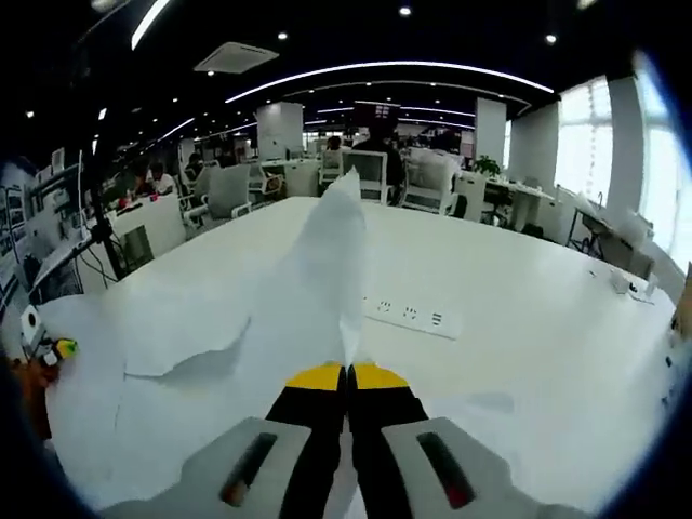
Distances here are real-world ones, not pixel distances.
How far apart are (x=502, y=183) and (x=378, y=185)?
1698 mm

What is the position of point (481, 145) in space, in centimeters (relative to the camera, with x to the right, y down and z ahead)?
(310.5, -269.5, 404.7)

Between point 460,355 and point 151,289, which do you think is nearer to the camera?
point 460,355

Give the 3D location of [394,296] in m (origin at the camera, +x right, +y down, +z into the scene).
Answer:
(0.079, 0.057, 0.372)

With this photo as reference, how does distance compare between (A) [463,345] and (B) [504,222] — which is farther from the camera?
(B) [504,222]

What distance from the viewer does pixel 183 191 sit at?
3.067m

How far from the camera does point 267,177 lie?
306.4cm

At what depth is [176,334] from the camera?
0.272m

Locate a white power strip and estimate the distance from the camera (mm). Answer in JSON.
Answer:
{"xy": [406, 313], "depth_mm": 335}

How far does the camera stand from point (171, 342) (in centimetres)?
25.7

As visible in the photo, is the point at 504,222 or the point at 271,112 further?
the point at 271,112

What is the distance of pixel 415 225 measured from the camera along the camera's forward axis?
27.16 inches

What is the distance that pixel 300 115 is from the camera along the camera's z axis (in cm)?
544.6

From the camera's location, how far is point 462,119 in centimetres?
479.2

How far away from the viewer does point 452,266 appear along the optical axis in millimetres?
460

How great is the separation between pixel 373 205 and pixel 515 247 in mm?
555

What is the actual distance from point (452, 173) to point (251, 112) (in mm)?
5446

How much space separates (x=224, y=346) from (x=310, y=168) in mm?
3520
